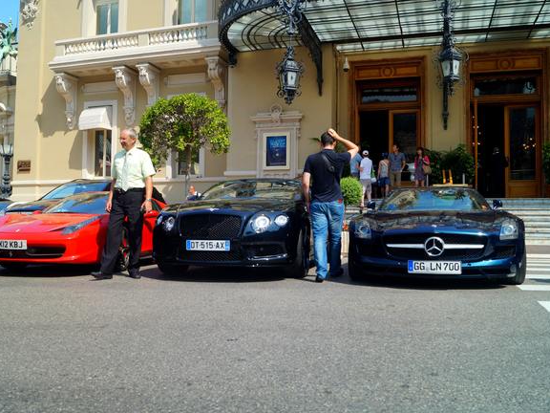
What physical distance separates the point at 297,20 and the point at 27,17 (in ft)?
43.7

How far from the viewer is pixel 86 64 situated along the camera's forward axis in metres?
18.7

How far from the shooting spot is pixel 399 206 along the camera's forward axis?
276 inches

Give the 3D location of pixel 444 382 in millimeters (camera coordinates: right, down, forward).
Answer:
(923, 960, 2807)

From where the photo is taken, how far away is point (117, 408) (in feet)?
8.09

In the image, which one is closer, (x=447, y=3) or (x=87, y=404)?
(x=87, y=404)

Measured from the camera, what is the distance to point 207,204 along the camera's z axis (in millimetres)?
6826

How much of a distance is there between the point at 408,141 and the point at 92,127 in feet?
37.4

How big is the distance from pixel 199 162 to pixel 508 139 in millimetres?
10253

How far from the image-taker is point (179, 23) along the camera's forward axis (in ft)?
61.5

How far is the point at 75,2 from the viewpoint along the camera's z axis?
65.9 feet

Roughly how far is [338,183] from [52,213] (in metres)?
4.20

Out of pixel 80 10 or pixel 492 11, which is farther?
pixel 80 10

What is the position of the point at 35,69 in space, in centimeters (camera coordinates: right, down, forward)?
(-953, -546, 2035)

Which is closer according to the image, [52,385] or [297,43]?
[52,385]

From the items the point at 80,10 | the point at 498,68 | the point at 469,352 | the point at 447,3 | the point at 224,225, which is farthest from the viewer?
the point at 80,10

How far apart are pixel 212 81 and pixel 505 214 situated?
13224 millimetres

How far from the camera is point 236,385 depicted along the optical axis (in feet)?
9.07

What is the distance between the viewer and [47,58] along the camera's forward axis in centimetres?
2045

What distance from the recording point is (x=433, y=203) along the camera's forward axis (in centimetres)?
703

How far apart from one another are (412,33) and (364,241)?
11.6 metres

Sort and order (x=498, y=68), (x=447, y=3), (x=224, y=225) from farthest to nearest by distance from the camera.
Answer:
(x=498, y=68) > (x=447, y=3) > (x=224, y=225)

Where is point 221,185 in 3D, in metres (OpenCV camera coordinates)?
(-0.86, -0.33, 8.19)
